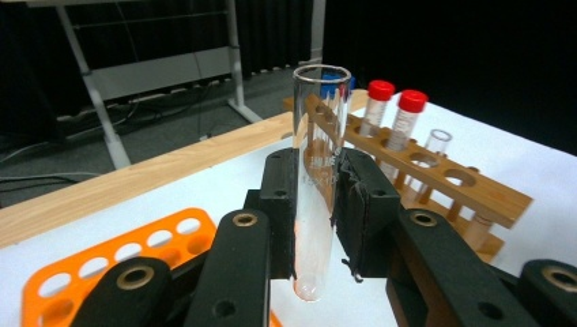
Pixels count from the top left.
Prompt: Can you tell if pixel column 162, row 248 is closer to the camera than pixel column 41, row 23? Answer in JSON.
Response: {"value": true}

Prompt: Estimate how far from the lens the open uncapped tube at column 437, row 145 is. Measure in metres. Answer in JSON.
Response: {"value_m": 0.23}

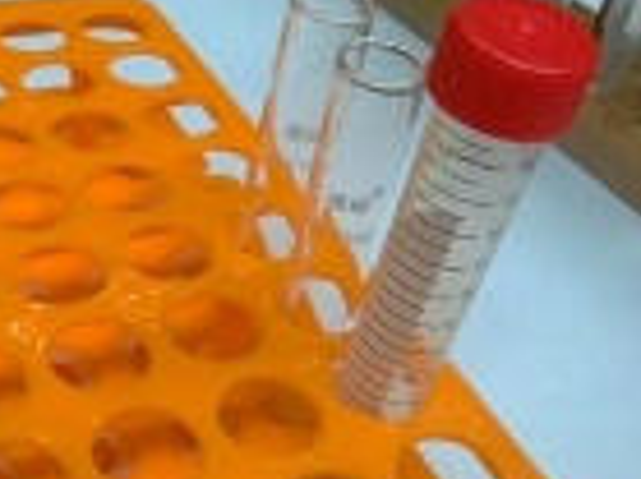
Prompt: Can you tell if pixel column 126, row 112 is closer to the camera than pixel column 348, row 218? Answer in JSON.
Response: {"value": false}

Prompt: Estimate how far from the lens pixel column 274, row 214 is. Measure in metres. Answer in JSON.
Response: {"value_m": 0.20}

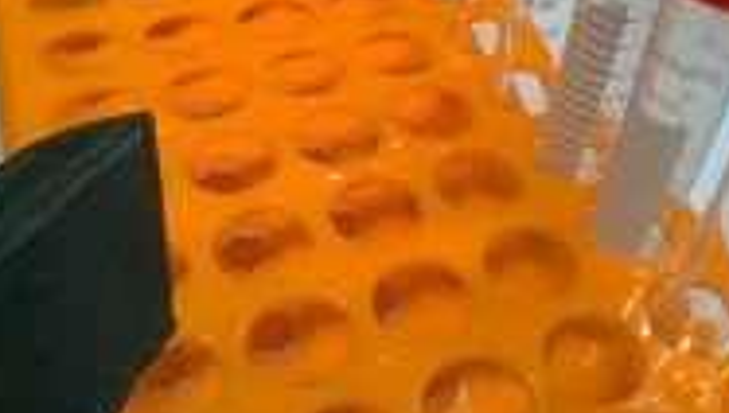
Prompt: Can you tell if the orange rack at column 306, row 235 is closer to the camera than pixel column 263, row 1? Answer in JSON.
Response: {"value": true}

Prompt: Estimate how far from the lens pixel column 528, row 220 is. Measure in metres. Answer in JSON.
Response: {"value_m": 0.17}

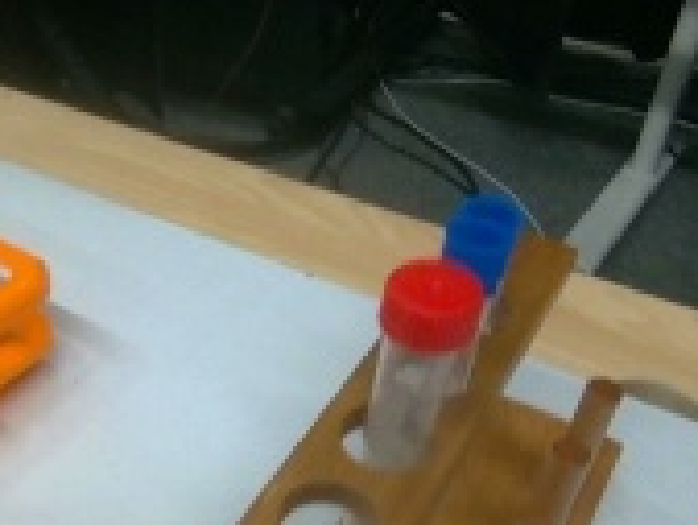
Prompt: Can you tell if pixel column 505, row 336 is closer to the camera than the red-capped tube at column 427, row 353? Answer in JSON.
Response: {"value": false}

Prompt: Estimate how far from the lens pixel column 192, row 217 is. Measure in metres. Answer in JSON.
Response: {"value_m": 0.49}

